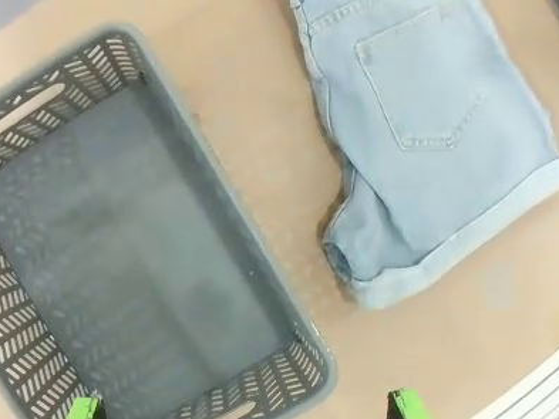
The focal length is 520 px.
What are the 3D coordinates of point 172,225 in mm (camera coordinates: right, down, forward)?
(-95, 14, 451)

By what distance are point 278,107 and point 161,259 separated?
0.571ft

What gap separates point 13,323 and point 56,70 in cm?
21.2

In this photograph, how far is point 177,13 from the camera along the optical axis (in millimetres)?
454

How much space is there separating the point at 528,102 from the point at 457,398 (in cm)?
30.7

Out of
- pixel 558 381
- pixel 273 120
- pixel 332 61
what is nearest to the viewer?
pixel 332 61

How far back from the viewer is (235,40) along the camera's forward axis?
46.0 cm

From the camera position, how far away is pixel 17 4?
1.258 meters

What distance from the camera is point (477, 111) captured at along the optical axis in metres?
0.472

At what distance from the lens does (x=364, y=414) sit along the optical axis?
48.0 centimetres

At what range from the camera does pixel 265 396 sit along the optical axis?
1.264ft

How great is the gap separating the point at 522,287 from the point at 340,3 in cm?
33.6

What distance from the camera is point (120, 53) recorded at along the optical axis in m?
0.369

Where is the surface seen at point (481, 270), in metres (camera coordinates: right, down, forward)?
(0.205, 0.059, 0.490)

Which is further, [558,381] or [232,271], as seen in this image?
[558,381]

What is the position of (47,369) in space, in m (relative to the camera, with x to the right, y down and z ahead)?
(-0.197, 0.136, 0.392)

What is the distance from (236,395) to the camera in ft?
1.348

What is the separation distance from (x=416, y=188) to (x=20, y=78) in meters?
0.341

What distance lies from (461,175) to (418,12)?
16.0cm

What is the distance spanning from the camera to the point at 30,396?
1.131ft

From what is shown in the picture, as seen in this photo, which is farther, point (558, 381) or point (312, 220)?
point (558, 381)

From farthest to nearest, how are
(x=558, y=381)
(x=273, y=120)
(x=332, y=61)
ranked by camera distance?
(x=558, y=381)
(x=273, y=120)
(x=332, y=61)
